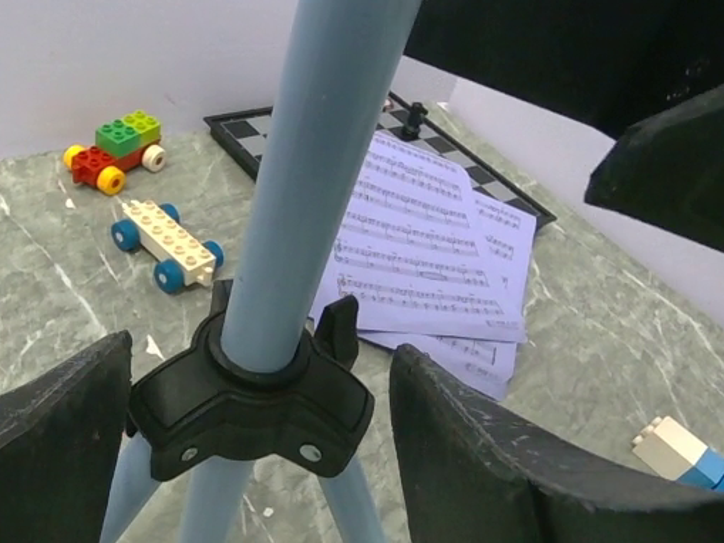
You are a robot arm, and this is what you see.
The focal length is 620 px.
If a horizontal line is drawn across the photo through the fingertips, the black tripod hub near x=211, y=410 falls below it.
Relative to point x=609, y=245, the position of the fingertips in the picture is lower.
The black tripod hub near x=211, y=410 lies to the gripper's left.
